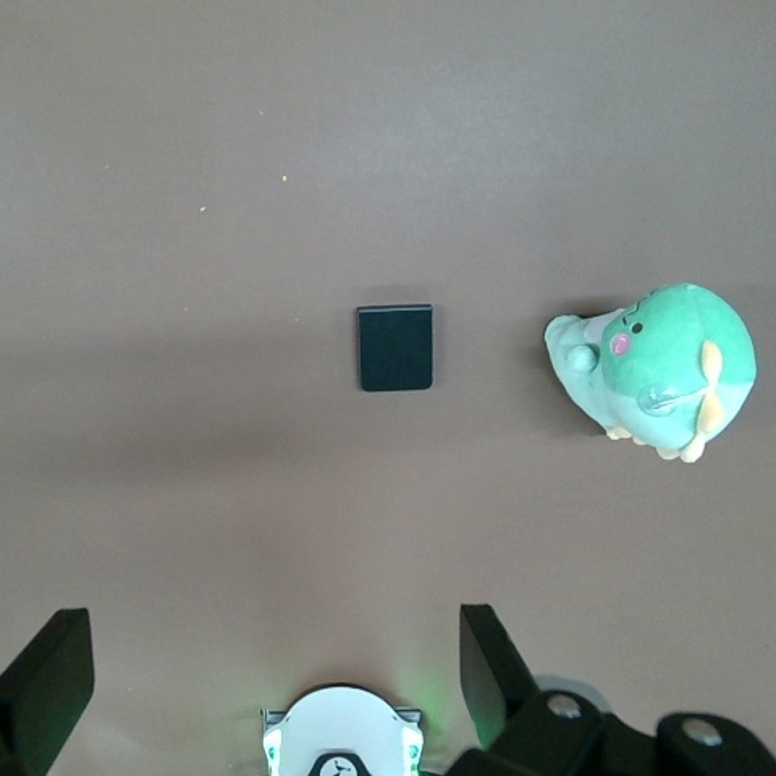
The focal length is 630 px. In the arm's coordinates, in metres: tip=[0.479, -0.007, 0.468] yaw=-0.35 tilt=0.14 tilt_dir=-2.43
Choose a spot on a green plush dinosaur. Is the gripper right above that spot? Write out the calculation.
Green plush dinosaur: at (652, 367)
Going straight down, the gripper lands at: (335, 335)
Offset right in the picture: about 0.234 m
Offset up in the picture: about 0.003 m
Picture right, in the arm's axes = (cos(yaw), sin(yaw)) = (cos(-0.35), sin(-0.35)) = (0.939, -0.343)
Picture up, in the arm's axes = (-sin(yaw), cos(yaw)) = (0.343, 0.939)
Move = offset right * picture right + offset up * picture up = 0.234 * (0.939, -0.343) + 0.003 * (0.343, 0.939) = (0.221, -0.077) m
Target = tip + move = (0.479, -0.007) + (0.221, -0.077) = (0.700, -0.084) m
Length of the move = sqrt(0.221^2 + (-0.077)^2) = 0.234 m
Lined up (within 0.02 m)? 0.234 >= 0.02, so no
